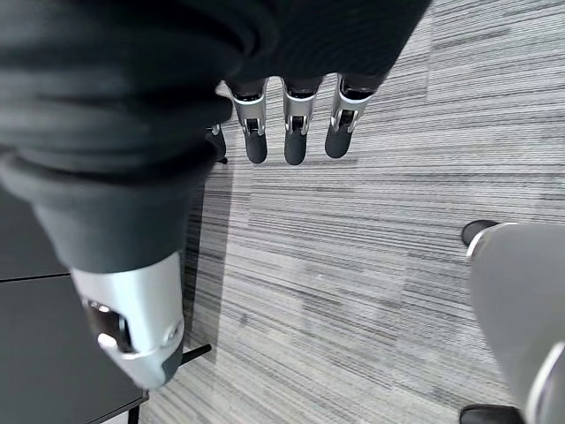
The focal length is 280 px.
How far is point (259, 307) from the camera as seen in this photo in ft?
2.730

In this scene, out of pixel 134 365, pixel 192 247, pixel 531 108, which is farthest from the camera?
pixel 192 247

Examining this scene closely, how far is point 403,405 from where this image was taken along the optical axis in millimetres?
577

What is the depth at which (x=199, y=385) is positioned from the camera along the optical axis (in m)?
1.009

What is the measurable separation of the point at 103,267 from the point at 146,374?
42mm

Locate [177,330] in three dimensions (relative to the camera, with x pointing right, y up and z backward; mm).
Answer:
(-28, -32, -86)

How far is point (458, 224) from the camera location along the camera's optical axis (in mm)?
515

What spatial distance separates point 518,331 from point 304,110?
0.579 feet

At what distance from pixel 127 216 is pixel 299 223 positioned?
686mm

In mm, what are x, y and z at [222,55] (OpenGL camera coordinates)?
(-9, 35, -58)

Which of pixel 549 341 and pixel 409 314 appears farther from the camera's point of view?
pixel 409 314

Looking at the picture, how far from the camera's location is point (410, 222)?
56.6 cm

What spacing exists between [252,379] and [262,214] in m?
0.501

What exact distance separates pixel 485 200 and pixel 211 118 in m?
0.580

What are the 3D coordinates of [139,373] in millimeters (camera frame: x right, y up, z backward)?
(-39, -45, -86)

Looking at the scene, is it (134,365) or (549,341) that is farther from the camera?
(549,341)

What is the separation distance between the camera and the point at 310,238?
71.8 cm

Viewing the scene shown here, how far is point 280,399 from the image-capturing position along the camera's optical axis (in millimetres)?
781

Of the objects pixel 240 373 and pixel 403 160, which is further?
pixel 240 373

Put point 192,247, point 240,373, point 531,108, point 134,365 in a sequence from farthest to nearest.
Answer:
1. point 192,247
2. point 240,373
3. point 531,108
4. point 134,365

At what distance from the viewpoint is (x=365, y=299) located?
0.623m

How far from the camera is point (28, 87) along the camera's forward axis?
0.151 feet

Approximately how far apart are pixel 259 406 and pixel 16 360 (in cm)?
61.0
